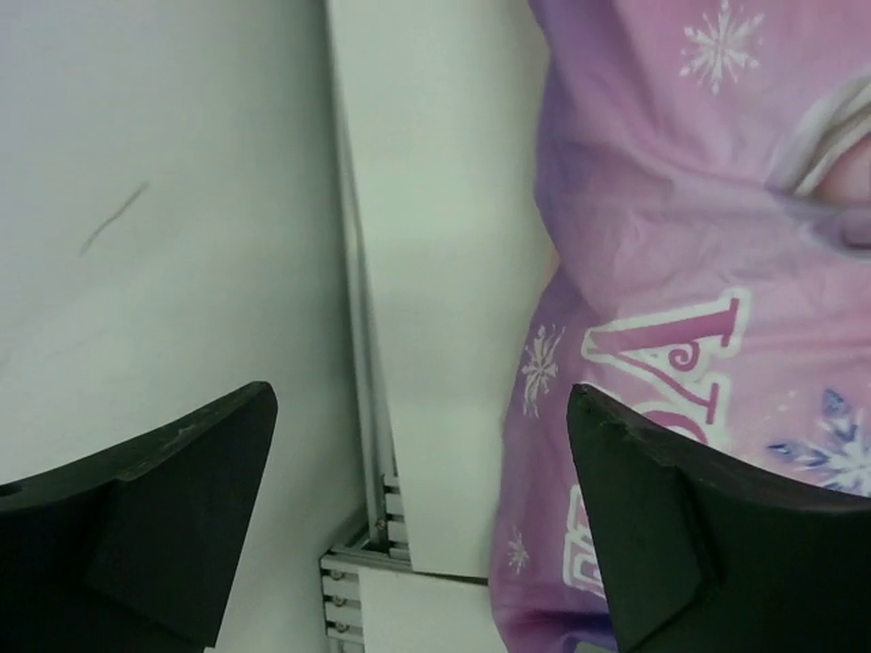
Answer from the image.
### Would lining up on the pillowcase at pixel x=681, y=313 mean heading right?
yes

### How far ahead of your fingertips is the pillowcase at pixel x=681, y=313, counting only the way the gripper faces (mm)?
77 mm

